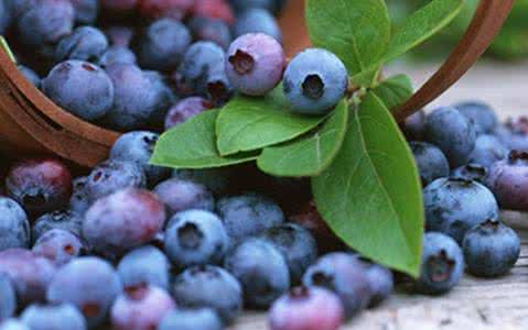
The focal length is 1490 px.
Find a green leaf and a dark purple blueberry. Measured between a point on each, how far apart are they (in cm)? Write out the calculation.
Green leaf: pixel (374, 191), depth ≈ 30.1 cm
Dark purple blueberry: pixel (122, 221), depth ≈ 29.3 cm
Gap across the image ≈ 5.0 cm
Depth gap = 30.1 - 29.3 = 0.8 cm
Straight-line distance = √(gap across the image² + depth gap²) = √(5.0² + 0.8²) = 5.1 cm
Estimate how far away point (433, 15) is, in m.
0.312
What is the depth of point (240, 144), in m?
0.315
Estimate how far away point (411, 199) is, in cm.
29.2
